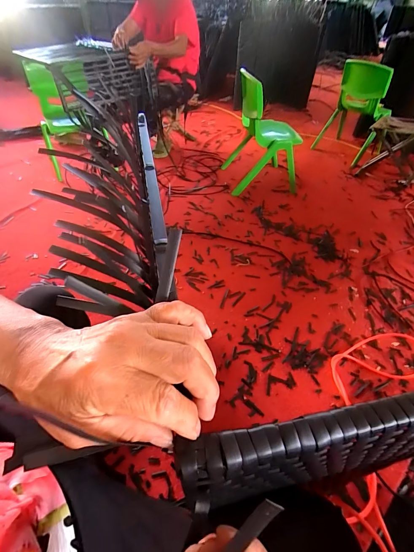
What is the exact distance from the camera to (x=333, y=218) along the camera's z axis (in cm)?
147.8

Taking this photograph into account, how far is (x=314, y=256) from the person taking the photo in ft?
4.174

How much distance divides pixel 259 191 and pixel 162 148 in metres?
0.714

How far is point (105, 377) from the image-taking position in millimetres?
141

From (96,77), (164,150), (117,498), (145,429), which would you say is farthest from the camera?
(164,150)

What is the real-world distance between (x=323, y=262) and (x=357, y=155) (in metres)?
1.237

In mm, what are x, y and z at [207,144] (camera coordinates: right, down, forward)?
(5, -966, 2095)

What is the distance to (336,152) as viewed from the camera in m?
2.093

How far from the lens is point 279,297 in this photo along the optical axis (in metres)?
1.096

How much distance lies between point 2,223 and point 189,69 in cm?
133.8

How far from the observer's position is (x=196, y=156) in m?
1.914

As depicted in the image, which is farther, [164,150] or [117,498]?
[164,150]

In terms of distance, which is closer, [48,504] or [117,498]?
[48,504]

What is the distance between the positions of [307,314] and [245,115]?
104.3cm

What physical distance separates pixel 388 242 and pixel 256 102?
3.055 ft

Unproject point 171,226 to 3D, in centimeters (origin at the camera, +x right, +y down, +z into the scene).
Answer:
(-17.2, -24.5, 139.5)

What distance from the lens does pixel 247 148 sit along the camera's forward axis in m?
1.961

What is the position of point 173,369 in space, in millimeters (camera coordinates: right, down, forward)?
(-19, 51, 156)

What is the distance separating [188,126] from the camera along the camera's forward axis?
7.959ft

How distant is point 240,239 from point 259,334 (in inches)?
20.74

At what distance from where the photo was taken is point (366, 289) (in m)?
1.141

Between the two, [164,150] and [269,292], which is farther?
[164,150]

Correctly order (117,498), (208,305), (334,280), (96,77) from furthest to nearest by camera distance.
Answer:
(96,77)
(334,280)
(208,305)
(117,498)
